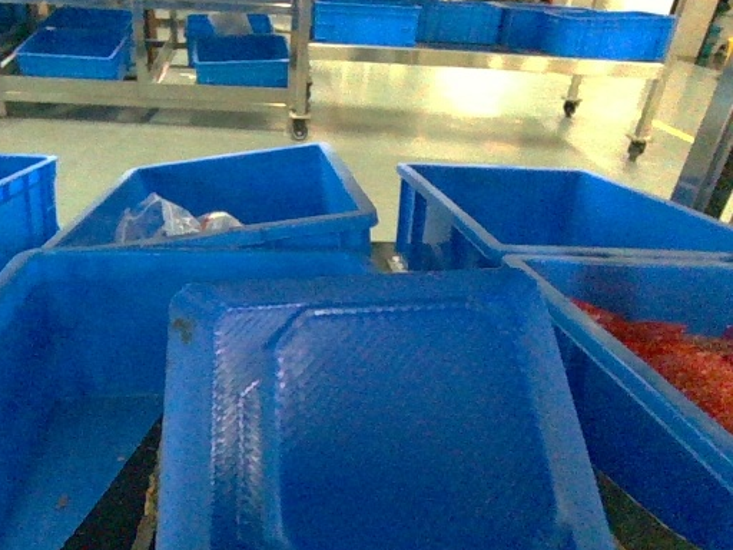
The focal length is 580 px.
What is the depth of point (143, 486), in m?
0.066
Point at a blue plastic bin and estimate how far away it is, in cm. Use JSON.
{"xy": [375, 441], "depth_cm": 6.5}
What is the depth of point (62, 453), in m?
0.498
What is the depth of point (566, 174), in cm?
102.3
